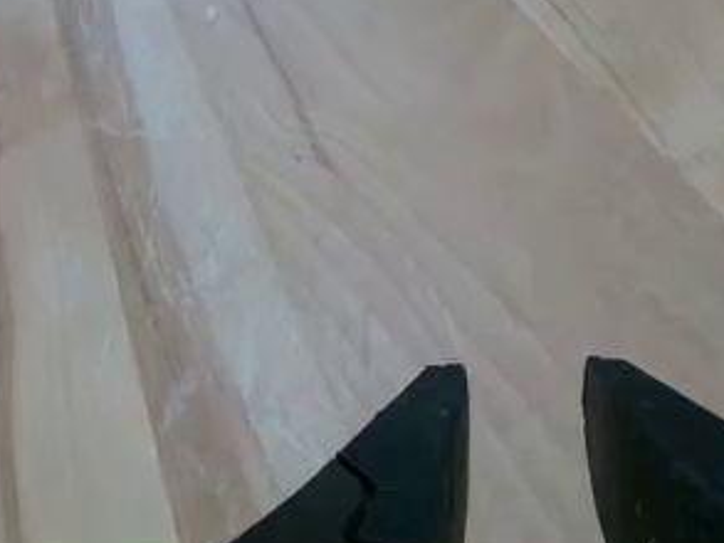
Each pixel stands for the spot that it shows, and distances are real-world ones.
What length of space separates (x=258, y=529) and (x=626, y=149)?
0.145 meters

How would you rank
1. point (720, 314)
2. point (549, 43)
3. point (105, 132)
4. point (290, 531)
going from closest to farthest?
point (290, 531)
point (720, 314)
point (549, 43)
point (105, 132)

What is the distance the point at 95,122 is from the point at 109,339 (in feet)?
0.312

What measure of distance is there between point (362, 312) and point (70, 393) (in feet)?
0.289

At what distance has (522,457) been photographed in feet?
0.521

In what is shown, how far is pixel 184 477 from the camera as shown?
0.641ft

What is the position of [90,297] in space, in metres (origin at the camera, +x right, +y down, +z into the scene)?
(-0.079, 0.007, 0.243)

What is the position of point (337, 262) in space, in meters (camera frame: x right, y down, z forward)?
(-0.006, -0.002, 0.206)

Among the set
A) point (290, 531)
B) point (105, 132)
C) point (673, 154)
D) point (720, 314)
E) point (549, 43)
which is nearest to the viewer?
point (290, 531)

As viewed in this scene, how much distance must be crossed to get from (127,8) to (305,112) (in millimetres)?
121

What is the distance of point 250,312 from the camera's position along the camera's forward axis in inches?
8.33

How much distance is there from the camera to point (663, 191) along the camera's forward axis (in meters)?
0.172

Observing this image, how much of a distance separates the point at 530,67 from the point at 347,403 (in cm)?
10.0

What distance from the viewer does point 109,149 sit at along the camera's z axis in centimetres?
27.6

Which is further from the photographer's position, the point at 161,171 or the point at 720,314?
the point at 161,171

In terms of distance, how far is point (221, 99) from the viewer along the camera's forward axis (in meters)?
0.262

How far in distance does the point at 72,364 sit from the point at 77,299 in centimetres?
2.2

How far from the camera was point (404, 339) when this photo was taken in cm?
18.5

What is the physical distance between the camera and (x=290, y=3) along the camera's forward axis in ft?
0.887

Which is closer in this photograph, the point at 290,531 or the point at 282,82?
the point at 290,531

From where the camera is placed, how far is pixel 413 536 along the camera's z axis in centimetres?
6.2

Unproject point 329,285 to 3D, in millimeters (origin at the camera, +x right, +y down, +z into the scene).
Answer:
(-8, 3, 203)

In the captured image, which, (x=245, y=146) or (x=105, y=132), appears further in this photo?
(x=105, y=132)
